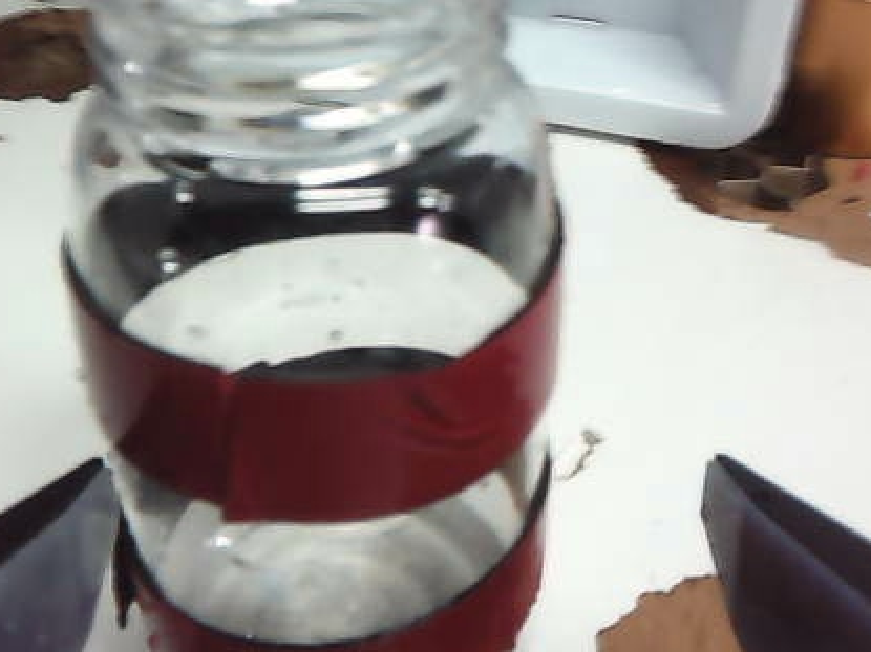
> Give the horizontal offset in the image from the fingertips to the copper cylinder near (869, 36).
Something like 15.7 centimeters to the right.
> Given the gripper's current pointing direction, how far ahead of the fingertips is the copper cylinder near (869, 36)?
23.4 centimeters.
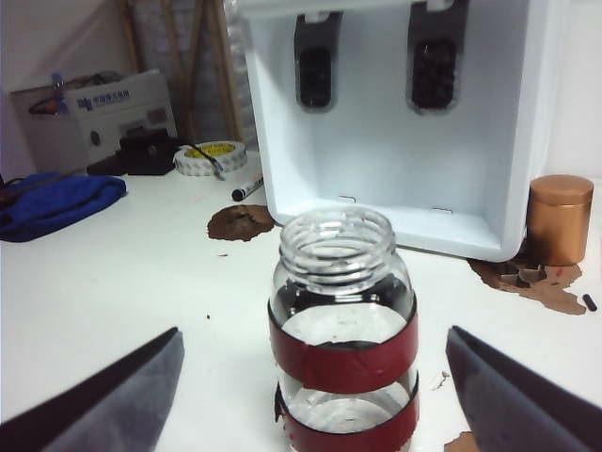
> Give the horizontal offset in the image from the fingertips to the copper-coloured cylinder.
Something like 20.9 centimeters to the right.
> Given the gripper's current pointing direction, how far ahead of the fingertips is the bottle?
5.3 centimeters.
